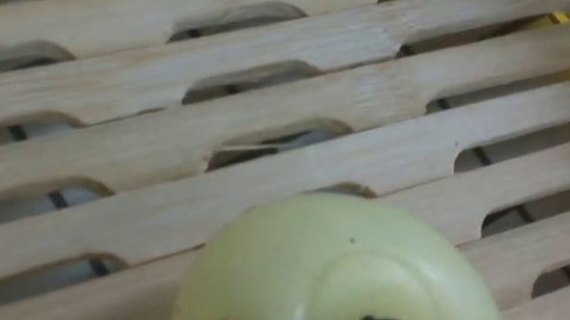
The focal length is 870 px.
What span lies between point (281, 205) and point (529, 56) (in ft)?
0.325

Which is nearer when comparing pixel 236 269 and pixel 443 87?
pixel 236 269

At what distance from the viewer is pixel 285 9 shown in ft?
0.636

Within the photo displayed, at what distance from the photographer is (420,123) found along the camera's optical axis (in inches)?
7.26

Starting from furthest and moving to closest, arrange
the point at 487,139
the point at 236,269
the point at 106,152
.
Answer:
the point at 487,139 → the point at 106,152 → the point at 236,269

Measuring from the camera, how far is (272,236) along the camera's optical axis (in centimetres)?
12.2

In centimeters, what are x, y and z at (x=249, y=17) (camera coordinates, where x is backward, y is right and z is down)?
(-19.3, -0.8, -3.2)

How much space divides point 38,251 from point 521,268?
9.4cm

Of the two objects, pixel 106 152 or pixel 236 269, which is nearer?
pixel 236 269

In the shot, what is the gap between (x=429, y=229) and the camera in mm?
129

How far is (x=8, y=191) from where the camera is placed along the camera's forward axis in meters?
0.155

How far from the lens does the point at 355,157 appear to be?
17.7 cm

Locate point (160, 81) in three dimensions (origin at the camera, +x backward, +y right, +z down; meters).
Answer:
(-0.174, -0.025, -0.016)

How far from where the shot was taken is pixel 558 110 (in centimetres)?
19.6

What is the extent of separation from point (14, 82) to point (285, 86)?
0.054 metres

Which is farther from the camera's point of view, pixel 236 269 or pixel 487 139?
pixel 487 139

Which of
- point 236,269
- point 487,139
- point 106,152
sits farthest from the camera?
point 487,139

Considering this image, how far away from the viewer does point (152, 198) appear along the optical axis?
16.0 centimetres

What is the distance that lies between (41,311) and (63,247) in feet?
0.040

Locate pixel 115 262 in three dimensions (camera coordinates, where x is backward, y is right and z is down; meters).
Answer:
(-0.156, -0.031, 0.019)

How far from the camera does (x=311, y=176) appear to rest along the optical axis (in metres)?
0.172

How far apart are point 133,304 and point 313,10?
79 mm

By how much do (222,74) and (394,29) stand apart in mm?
43
